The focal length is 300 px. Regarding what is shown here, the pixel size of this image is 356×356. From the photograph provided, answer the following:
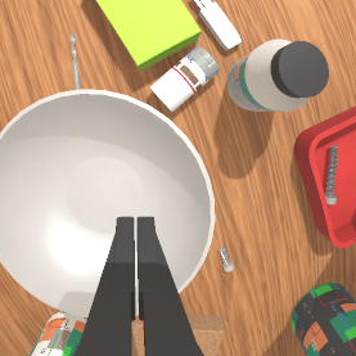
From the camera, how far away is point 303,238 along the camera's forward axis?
268mm

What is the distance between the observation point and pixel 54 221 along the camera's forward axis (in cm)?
24.6

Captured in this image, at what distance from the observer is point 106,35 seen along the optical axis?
8.77 inches

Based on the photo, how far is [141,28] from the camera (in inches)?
7.67

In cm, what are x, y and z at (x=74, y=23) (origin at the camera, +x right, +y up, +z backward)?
(-8.3, 13.1, -21.9)

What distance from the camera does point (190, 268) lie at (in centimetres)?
20.9

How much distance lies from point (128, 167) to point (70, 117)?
63 millimetres

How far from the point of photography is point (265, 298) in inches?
11.07

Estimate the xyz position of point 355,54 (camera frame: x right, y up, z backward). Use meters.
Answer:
(0.168, 0.115, -0.232)

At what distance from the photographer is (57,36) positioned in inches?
8.68

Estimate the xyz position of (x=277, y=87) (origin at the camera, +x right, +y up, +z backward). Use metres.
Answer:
(0.055, 0.050, -0.156)

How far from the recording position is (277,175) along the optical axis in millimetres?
254

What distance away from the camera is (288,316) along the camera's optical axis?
288 mm
